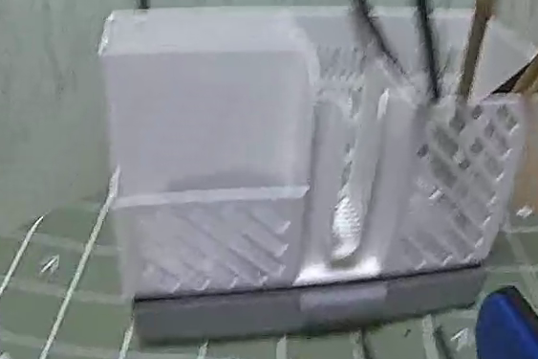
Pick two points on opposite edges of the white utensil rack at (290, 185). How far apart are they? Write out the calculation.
True size ≈ 19.3 cm
Edges: (309, 9), (324, 328)
Size in pixels = √((324 - 309)² + (328 - 9)²) = 319 px
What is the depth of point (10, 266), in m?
0.400
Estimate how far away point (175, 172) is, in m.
0.318
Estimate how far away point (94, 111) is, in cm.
82.4
